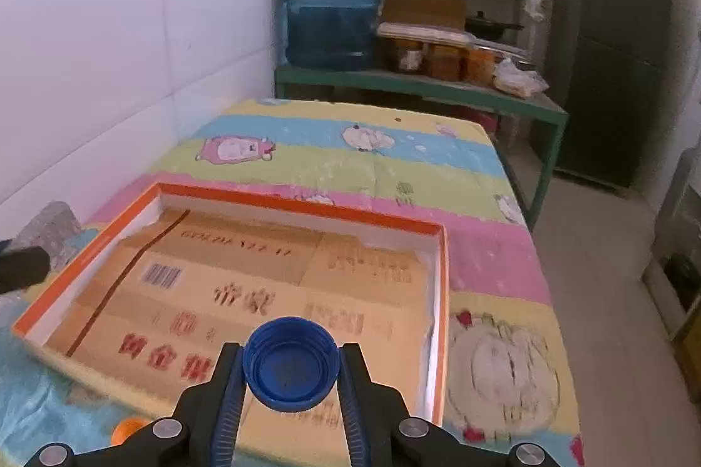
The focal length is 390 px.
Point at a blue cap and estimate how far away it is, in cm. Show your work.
Position in the image: (288, 357)
Endpoints: (291, 317), (291, 412)
Span in pixels = 412 − 317 = 95 px
Real span ≈ 3.0 cm
Depth = focal length × real span / span in pixels = 390 × 3.0 / 95 = 12.3 cm
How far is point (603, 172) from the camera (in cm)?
156.6
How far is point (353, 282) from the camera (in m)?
0.315
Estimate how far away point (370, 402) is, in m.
0.086
